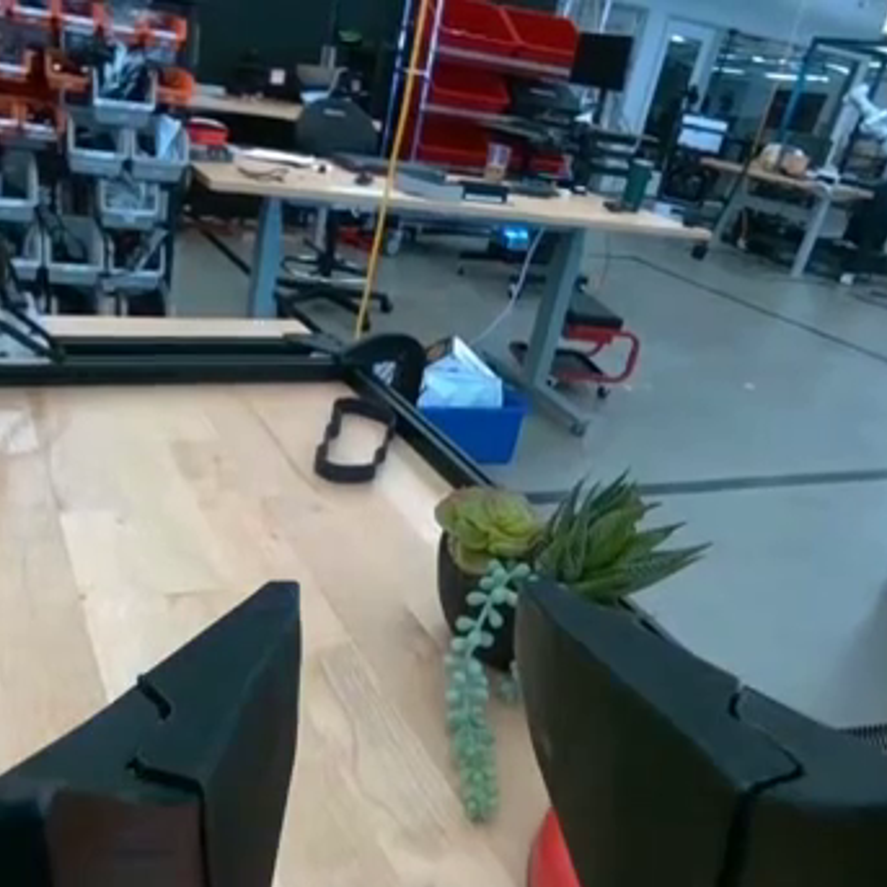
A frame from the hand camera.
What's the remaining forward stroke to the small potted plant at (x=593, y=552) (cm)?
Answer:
28.8 cm.
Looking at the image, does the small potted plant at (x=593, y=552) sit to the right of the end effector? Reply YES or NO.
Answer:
YES.
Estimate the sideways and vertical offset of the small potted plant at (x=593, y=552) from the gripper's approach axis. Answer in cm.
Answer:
Right by 12.5 cm / down by 13.2 cm.
